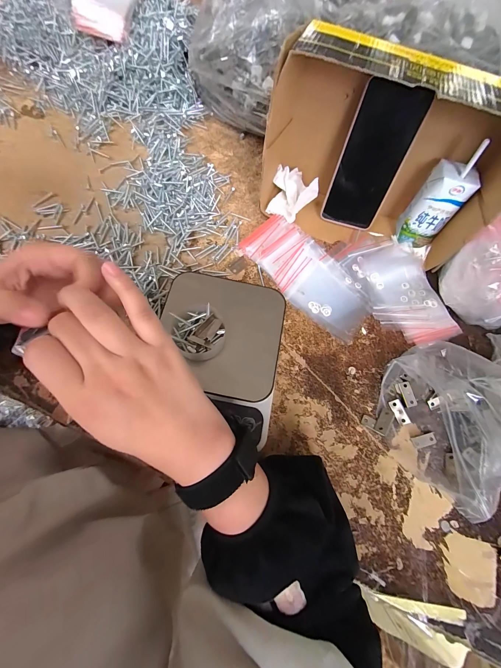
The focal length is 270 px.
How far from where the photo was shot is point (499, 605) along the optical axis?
0.268 m

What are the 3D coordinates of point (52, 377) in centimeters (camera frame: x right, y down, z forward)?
(-10.9, 2.4, 14.9)

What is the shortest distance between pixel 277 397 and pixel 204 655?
0.680ft

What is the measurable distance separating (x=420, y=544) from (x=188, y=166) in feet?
1.881

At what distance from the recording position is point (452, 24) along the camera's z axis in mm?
411

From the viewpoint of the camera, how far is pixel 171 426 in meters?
0.178

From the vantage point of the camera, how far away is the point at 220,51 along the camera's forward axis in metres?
0.359

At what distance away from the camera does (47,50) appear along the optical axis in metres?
0.472

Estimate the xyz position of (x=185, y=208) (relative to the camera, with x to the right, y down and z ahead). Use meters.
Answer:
(-0.095, -0.183, 0.395)

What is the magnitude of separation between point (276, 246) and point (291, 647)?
37.6cm

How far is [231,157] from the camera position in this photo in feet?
1.509

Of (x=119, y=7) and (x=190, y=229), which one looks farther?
(x=119, y=7)

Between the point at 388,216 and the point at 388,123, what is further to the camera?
the point at 388,216

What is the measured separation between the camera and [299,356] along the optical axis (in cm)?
34.5

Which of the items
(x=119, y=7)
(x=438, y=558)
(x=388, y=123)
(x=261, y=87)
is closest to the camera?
(x=438, y=558)

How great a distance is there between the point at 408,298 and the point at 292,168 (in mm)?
261

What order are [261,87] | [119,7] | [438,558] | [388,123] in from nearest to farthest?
[438,558]
[388,123]
[261,87]
[119,7]

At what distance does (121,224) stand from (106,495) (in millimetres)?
333

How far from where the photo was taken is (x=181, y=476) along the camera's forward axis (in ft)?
0.619

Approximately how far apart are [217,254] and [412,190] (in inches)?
11.73

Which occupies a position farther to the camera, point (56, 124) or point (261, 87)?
point (56, 124)

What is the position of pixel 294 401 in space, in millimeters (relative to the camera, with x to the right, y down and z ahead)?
(52, 81, 323)

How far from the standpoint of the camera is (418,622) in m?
0.262
